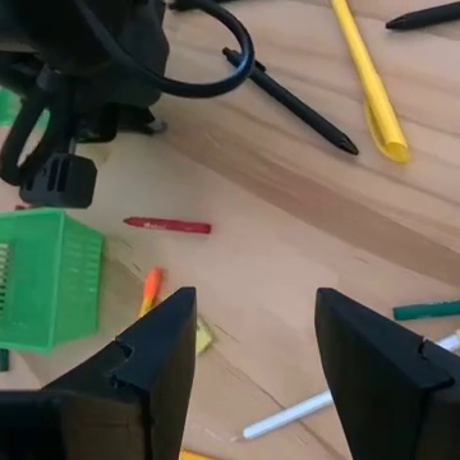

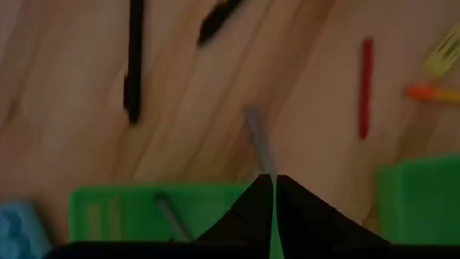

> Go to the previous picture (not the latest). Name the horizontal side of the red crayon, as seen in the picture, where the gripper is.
right
